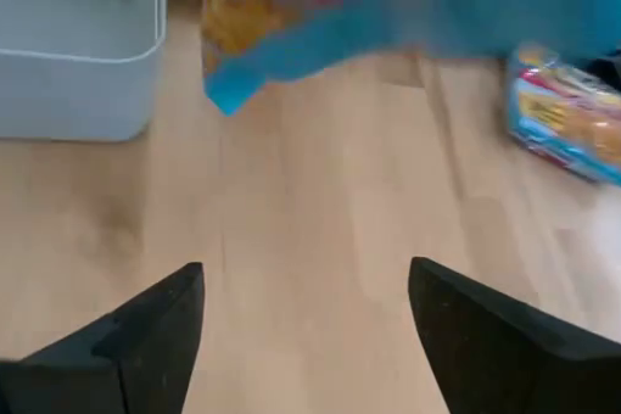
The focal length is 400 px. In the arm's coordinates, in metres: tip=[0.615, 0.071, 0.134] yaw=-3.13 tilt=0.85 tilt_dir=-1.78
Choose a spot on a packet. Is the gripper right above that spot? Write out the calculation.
Packet: at (572, 123)
Spot straight below the gripper: (228, 352)
Gap right in the image ≈ 0.287 m
Gap up in the image ≈ 0.195 m
Image right, in the arm's axes = (cos(yaw), sin(yaw)) = (cos(-3.13), sin(-3.13)) = (-1.000, -0.012)
Image up, in the arm's axes = (-sin(yaw), cos(yaw)) = (0.012, -1.000)
Move = gap right · image right + gap up · image up = 0.287 · (-1.000, -0.012) + 0.195 · (0.012, -1.000) = (-0.285, -0.198) m
New position = tip + move = (0.615, 0.071) + (-0.285, -0.198) = (0.330, -0.127) m
Distance to move = √((-0.285)² + (-0.198)²) = 0.347 m
Lined up (within 0.02 m)? 0.347 ≥ 0.02, so no
